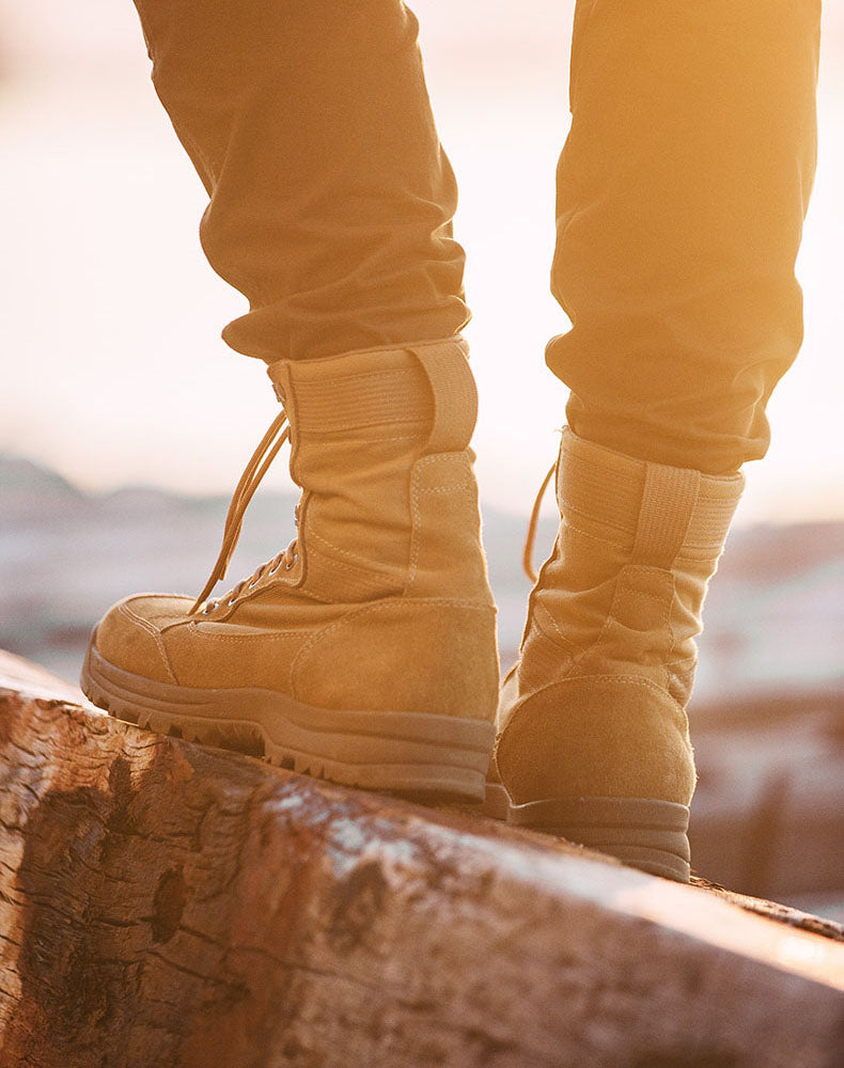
Query: Measure longest side of the boot heel at (618, 830). I need it in inches.
Result: About 3.7 inches.
Query: Which is the far one, the lugged rubber outsole at (308, 734) or the shoe lace loop at (237, 518)?
Result: The shoe lace loop.
Query: At what distance from the camera does the boot heel at (618, 830) appear, in inches?
Result: About 30.1 inches.
Query: what is distance between the lugged rubber outsole at (308, 734) and the boot heel at (618, 830)
I need it in inches.
Result: About 6.5 inches.
